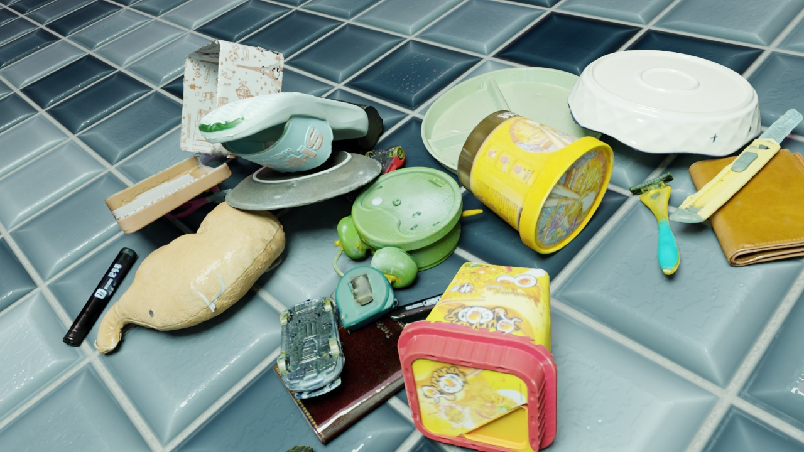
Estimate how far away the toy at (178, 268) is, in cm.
61.1
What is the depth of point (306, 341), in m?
0.501
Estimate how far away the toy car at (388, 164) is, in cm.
70.0
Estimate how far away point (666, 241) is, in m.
0.541
